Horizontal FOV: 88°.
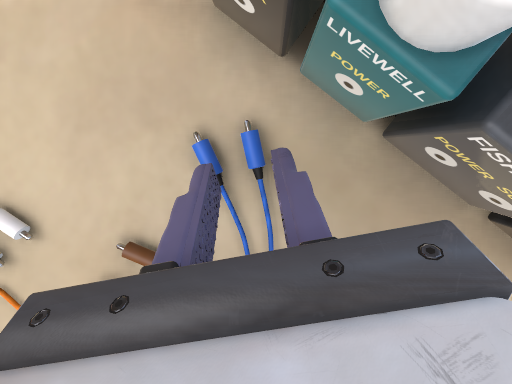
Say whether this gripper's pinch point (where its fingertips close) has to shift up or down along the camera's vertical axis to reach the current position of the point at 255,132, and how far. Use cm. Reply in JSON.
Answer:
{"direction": "up", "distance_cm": 3.6}

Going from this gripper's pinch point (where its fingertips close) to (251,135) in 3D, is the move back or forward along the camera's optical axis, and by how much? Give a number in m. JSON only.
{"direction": "forward", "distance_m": 0.060}

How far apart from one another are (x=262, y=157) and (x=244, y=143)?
0.061 feet

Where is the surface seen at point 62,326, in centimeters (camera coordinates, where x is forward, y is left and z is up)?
(6.1, 4.4, -3.1)

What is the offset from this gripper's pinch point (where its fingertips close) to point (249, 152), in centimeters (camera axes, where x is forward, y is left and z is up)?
(6.2, -0.1, 2.0)

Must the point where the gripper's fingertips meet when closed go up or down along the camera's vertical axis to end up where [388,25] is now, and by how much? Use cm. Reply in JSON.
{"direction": "up", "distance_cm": 5.6}

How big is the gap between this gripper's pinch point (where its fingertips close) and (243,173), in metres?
0.080

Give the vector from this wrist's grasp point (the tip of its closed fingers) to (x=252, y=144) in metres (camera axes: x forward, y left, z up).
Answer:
(0.061, -0.003, 0.026)

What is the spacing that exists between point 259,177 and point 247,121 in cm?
4.6

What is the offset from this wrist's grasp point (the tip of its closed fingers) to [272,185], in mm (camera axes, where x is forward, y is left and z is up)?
(80, -21, -6)

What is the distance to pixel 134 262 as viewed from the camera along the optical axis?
0.252 meters

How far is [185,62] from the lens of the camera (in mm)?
219

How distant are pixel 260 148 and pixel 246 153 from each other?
0.040 ft

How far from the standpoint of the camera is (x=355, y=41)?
0.396ft

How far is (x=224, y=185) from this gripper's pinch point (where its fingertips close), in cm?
8.6

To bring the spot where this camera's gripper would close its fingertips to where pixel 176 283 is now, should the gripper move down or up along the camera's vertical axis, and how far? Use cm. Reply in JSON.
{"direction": "down", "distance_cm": 3.4}

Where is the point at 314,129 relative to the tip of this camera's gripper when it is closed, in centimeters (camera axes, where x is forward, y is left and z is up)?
(7.0, -5.5, 4.0)

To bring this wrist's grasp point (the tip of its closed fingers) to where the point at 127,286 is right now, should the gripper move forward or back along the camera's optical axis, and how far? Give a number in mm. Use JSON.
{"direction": "back", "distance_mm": 85}

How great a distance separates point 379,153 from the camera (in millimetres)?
223

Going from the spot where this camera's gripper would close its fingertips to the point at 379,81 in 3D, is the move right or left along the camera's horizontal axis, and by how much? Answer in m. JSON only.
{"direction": "right", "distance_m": 0.071}
